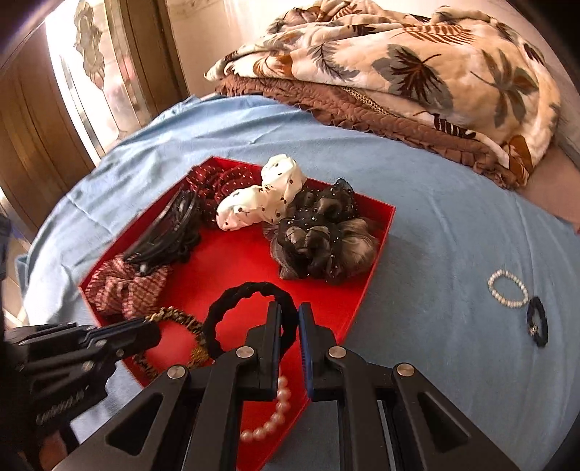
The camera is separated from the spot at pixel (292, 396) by 12.8cm.
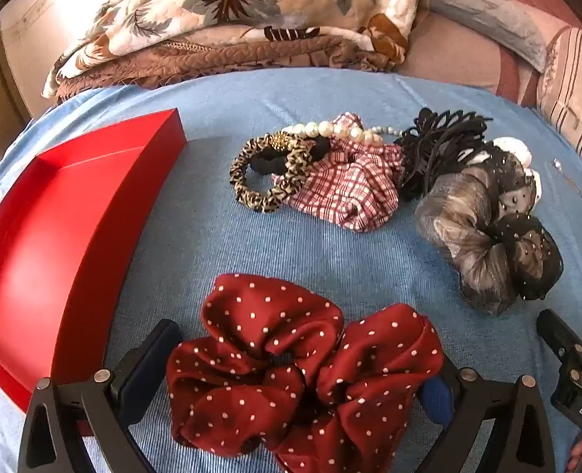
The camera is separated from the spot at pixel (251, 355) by 7.6cm.
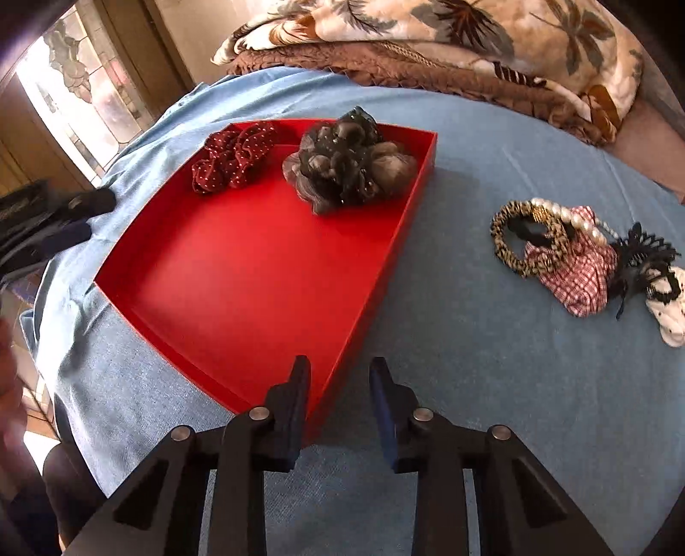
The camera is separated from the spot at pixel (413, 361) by 13.3cm.
